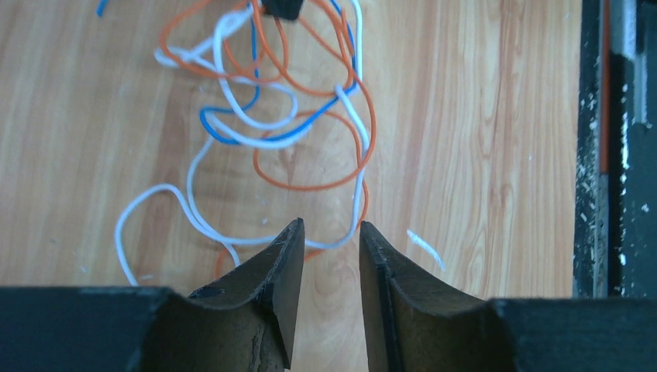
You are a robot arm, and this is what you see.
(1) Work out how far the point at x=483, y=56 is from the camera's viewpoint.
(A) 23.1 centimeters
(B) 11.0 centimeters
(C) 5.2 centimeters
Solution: (A) 23.1 centimeters
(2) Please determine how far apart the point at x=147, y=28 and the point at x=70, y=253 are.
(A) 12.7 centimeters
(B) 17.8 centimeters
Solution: (A) 12.7 centimeters
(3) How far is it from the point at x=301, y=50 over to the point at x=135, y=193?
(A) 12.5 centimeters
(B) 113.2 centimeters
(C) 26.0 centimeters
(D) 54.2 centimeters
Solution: (A) 12.5 centimeters
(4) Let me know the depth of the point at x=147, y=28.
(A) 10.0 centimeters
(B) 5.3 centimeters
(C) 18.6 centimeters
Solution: (C) 18.6 centimeters
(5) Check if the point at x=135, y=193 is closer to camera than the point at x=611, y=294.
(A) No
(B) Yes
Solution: (B) Yes
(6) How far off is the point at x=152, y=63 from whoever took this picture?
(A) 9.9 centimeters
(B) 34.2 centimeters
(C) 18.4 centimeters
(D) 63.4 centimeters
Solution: (C) 18.4 centimeters
